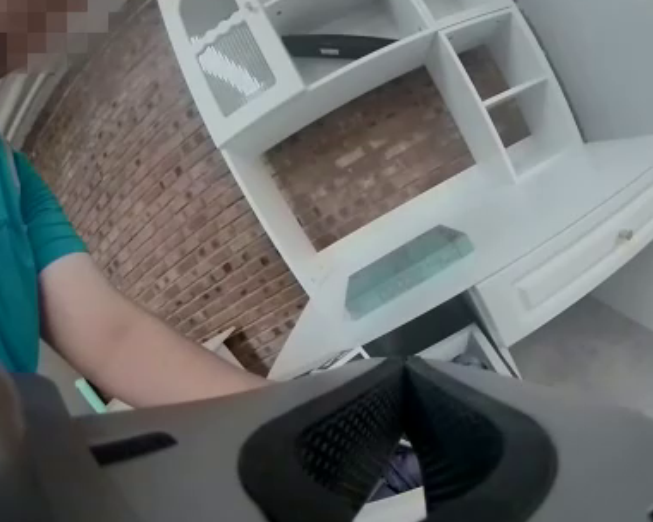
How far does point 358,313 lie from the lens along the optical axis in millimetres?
463

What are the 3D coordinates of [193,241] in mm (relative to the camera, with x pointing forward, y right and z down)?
(1181, -601, -80)

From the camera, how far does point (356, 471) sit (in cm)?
7.8

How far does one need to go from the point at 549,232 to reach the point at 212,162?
1.180 meters

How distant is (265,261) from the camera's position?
1143 mm

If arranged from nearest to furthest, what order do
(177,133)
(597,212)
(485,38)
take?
(597,212)
(485,38)
(177,133)

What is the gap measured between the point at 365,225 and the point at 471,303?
0.663 m

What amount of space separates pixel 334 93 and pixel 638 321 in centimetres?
142.7

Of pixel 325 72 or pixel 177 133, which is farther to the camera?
pixel 177 133

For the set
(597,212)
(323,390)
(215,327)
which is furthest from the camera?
(215,327)

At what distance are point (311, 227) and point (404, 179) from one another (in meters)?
0.415

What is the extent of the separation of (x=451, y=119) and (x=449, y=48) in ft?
1.136

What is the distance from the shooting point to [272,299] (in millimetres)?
1190

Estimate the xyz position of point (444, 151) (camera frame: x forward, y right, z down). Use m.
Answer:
(0.873, 0.436, -0.422)

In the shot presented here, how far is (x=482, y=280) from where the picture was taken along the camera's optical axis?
34.5 centimetres

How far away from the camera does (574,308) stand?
32.66 inches

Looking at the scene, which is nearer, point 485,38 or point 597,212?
point 597,212

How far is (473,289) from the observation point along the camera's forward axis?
358 millimetres

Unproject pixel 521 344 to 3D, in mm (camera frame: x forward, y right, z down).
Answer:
(914, 825, 395)

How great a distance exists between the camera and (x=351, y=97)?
0.804m

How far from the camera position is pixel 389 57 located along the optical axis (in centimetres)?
60.6

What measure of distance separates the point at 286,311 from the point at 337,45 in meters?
1.053
